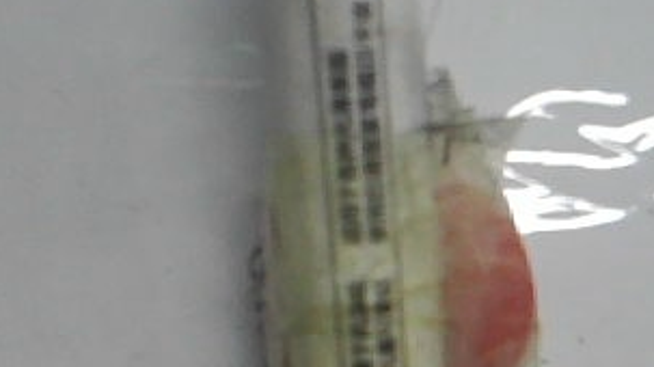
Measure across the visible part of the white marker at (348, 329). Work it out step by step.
Real span ≈ 1.9 cm
Edges: (267, 334), (444, 325)
Apparent span = √((444 - 267)² + (334 - 325)²) = 177 px
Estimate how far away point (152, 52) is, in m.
0.12
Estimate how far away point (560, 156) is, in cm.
12.6
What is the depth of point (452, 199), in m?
0.10
